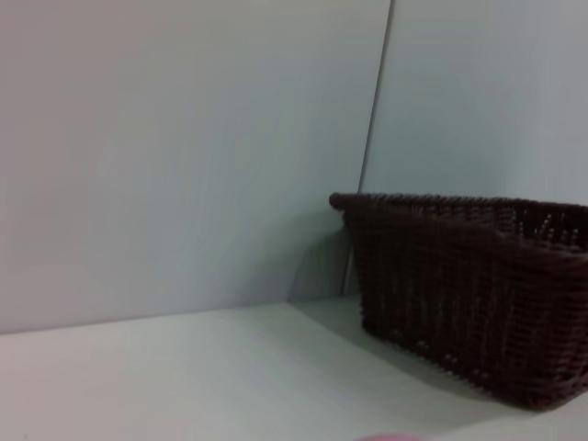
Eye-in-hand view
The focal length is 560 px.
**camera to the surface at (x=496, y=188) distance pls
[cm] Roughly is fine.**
57 centimeters

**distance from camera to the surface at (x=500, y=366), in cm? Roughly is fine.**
35 centimeters

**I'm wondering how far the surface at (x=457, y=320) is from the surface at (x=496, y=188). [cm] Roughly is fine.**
25 centimeters

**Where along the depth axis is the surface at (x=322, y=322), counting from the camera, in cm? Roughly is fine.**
44 centimeters

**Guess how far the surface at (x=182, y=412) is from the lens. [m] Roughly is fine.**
0.30 meters

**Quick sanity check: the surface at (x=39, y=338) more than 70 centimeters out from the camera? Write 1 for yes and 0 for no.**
0

